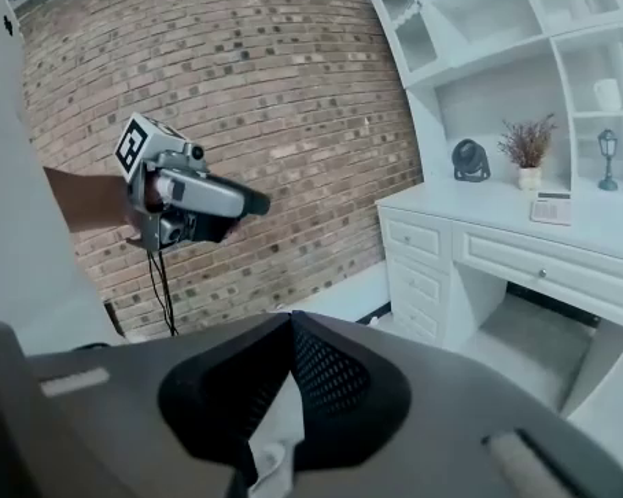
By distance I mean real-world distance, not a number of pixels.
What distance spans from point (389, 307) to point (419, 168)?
895mm

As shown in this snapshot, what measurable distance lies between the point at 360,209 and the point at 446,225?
0.498 metres

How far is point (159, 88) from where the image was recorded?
55.5 centimetres

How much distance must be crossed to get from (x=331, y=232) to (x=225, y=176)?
0.575 metres

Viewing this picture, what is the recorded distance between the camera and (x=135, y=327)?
0.803 m

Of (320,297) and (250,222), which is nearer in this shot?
(250,222)

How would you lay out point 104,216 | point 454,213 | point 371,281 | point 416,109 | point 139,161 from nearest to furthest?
point 139,161 < point 104,216 < point 454,213 < point 416,109 < point 371,281

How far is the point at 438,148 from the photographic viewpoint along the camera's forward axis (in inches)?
38.90

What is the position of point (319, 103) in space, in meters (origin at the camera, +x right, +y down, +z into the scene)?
(0.047, -0.680, 0.826)

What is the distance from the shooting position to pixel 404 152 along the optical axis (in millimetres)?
1084

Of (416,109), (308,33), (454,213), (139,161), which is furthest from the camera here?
(416,109)

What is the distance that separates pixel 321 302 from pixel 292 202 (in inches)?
22.19

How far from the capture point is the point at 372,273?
47.20 inches

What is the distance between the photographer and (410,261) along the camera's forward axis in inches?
34.73

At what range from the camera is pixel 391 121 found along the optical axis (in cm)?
99.5

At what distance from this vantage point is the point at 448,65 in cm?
57.1

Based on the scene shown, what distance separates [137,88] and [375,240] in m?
1.395

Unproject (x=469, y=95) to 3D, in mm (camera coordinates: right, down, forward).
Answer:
(842, -743, 744)

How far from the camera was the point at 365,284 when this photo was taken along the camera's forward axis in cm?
119.7

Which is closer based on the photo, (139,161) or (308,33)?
(139,161)

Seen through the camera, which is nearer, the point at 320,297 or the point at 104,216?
the point at 104,216

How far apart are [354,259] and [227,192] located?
103.8 cm

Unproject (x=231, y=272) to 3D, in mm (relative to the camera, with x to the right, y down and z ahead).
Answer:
(-366, 114, 912)
